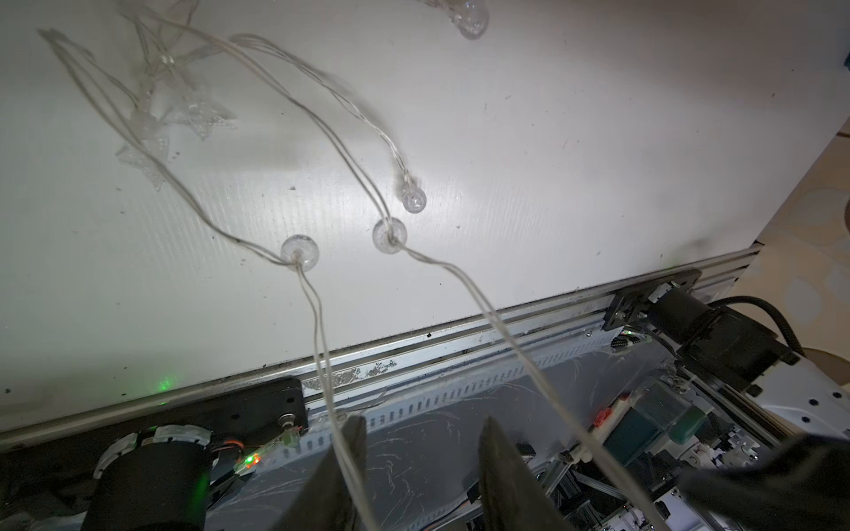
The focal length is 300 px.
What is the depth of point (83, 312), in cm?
16.4
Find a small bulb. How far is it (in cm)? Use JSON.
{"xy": [299, 249], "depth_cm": 19.6}
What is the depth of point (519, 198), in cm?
25.0
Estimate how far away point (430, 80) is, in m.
0.175
